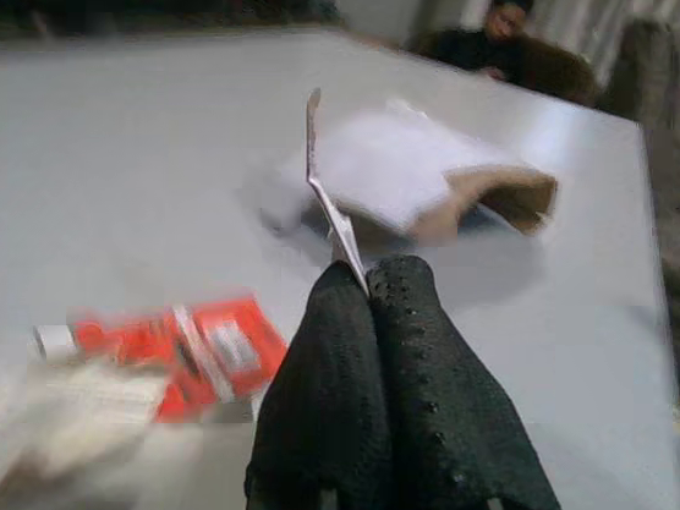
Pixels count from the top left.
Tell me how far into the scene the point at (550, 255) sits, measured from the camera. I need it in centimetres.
40.8
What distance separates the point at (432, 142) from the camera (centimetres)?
39.1
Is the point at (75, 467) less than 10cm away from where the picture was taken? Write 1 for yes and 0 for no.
0
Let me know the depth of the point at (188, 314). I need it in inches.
10.4
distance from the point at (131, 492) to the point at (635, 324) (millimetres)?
331
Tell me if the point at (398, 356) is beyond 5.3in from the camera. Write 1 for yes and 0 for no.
0
